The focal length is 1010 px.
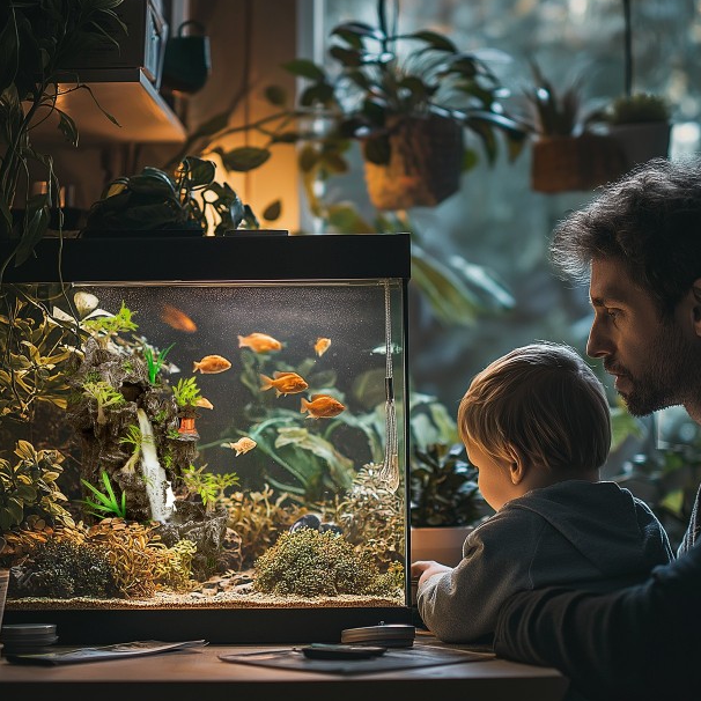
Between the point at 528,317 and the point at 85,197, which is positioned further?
the point at 528,317

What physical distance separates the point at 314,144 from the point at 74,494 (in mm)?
1426

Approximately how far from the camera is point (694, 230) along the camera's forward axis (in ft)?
5.35

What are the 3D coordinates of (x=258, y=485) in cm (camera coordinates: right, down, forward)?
(-17, 24, 184)

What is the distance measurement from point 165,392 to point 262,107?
1262mm

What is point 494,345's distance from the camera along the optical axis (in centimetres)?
466

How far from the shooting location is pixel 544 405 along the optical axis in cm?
161

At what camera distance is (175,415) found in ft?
6.03

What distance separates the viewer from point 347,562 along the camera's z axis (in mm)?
1733

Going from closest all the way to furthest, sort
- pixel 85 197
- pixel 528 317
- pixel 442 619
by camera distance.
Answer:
1. pixel 442 619
2. pixel 85 197
3. pixel 528 317

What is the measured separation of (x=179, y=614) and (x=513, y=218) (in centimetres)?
339

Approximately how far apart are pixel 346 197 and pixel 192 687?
2100mm

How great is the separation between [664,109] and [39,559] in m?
1.97

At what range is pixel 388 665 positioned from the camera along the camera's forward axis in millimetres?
1404

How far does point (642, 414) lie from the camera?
5.65 feet

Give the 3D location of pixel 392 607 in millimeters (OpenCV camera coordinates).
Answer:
(71, 430, 1689)

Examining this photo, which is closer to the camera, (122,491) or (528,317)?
(122,491)

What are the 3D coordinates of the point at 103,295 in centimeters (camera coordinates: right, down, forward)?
(-42, -9, 175)

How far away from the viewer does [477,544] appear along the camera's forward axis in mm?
1554

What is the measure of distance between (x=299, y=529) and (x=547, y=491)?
0.47m

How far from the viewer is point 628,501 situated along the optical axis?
1.61m

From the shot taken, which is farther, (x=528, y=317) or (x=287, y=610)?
(x=528, y=317)

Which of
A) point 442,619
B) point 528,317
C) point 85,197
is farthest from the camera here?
point 528,317
